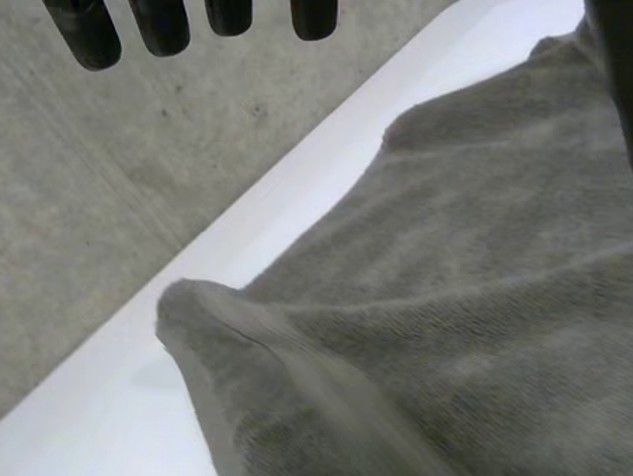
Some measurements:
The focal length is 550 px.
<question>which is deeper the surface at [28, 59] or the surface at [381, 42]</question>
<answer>The surface at [381, 42].</answer>
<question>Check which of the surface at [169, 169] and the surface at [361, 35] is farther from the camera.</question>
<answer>The surface at [361, 35].</answer>
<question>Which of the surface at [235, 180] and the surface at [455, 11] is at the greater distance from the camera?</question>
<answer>The surface at [455, 11].</answer>
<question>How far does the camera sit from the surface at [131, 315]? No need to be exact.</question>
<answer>Around 66 cm.</answer>
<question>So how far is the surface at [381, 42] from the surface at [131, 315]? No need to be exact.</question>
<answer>Around 57 cm.</answer>
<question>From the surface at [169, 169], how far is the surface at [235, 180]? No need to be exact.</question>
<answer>Around 9 cm.</answer>
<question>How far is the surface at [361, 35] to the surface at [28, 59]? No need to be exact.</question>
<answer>Around 48 cm.</answer>
